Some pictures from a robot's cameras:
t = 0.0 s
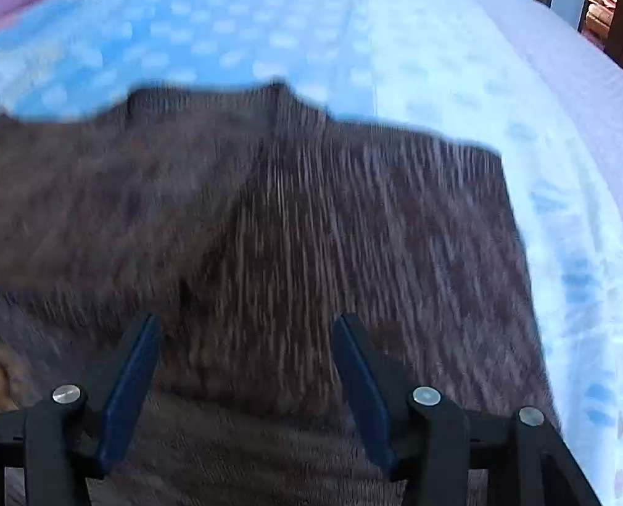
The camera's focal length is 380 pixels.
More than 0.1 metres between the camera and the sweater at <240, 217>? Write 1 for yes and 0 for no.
1

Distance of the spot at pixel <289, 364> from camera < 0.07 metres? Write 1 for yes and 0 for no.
0

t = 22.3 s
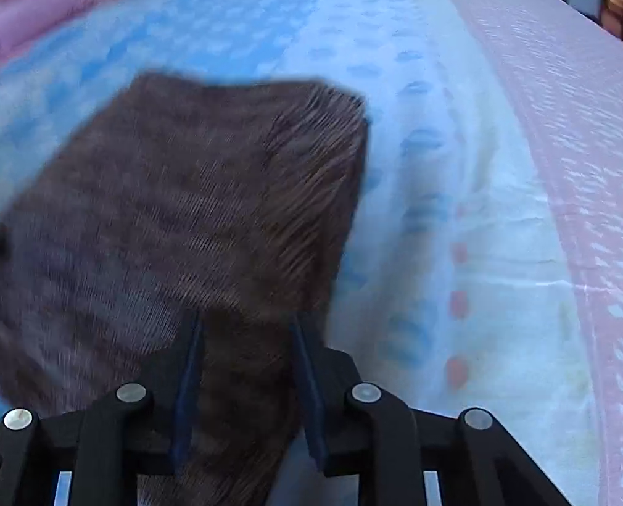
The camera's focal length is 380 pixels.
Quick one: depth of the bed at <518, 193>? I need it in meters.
0.205 metres.

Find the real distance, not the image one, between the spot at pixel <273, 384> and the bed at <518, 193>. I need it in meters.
It's about 0.178 metres.

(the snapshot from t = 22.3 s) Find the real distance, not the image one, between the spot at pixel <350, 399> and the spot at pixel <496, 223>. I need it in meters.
I'd say 0.154 metres.

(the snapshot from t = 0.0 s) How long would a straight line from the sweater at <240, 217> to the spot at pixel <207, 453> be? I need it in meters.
I'd say 0.110 metres.

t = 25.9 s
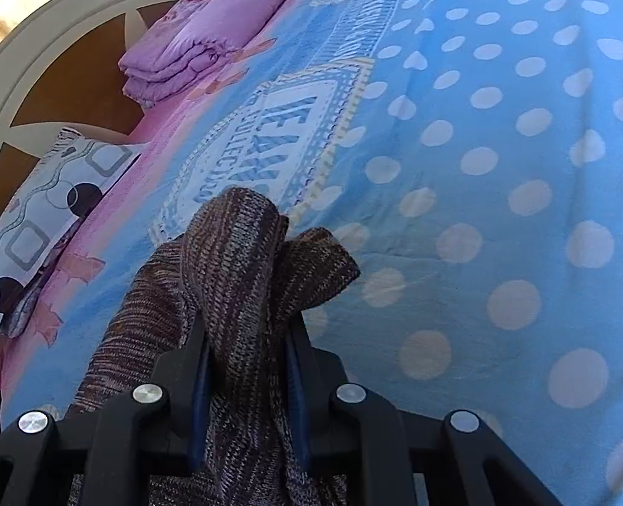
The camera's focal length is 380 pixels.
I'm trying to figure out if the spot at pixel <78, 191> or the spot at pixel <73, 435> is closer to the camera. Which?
the spot at pixel <73, 435>

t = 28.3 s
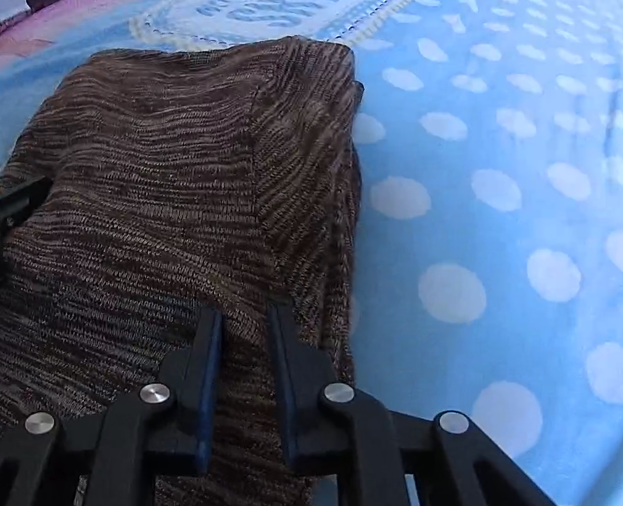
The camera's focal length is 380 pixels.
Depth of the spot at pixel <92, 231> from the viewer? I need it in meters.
Approximately 0.129 metres.

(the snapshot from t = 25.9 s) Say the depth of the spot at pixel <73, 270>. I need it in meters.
Maybe 0.581 metres.

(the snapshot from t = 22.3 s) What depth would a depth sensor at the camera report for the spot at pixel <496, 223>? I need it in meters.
Approximately 0.191 metres.

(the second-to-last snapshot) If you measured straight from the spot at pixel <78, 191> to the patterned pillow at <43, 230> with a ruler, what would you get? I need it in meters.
Roughly 0.115 metres.

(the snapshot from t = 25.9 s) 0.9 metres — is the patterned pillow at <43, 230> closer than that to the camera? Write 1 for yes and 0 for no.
1

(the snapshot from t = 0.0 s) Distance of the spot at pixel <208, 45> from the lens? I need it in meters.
About 0.353 metres.

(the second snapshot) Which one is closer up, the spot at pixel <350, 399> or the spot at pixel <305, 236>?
The spot at pixel <350, 399>.

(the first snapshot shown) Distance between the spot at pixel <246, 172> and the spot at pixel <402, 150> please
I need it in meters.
Roughly 0.093 metres.

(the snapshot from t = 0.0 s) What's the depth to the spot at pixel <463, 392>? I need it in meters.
Looks like 0.136 metres.

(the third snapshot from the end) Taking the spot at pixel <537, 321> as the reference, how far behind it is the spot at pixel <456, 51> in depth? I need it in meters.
My estimate is 0.192 metres.

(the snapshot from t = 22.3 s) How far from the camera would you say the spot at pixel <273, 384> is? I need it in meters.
The depth is 0.129 metres.

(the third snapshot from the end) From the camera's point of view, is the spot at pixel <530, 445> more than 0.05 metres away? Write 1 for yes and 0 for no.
1

